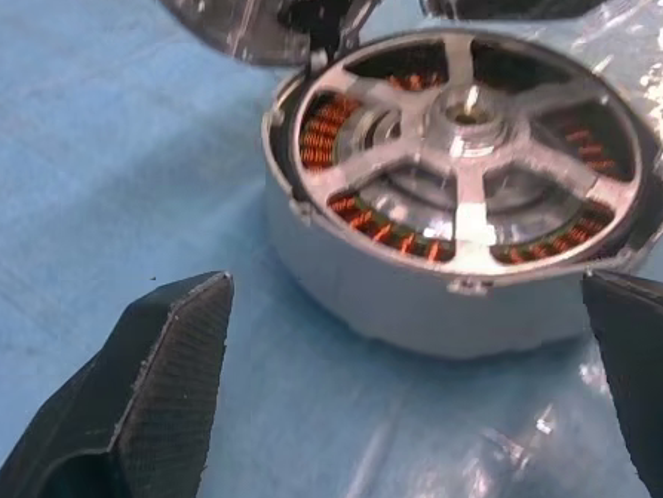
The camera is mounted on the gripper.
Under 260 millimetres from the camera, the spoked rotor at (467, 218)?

Yes.

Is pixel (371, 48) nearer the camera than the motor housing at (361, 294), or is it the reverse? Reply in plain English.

It's the motor housing at (361, 294).

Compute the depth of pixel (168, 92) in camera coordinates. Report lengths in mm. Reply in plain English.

Maybe 198 millimetres.

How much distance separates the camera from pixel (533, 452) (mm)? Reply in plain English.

115 millimetres from the camera.

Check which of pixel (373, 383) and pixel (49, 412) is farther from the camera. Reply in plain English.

Pixel (373, 383) sits farther back.

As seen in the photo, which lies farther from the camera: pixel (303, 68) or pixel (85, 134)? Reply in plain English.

Pixel (85, 134) is the more distant one.

